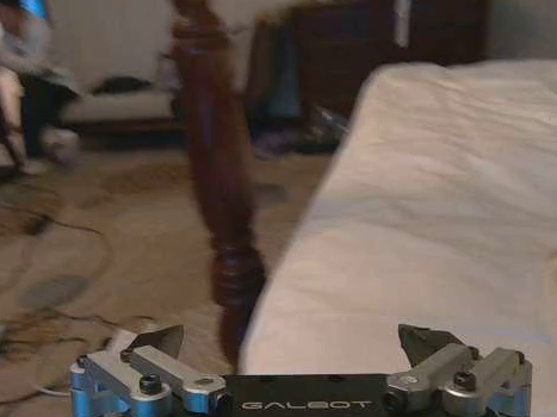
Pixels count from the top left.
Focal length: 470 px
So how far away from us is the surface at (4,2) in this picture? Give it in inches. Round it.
116 inches.
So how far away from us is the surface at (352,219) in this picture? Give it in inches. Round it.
21 inches.
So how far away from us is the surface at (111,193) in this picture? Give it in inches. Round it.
105 inches.
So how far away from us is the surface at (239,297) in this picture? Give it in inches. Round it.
30 inches.
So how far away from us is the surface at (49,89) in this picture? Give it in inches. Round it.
126 inches.
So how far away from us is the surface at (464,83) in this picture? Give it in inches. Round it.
53 inches.
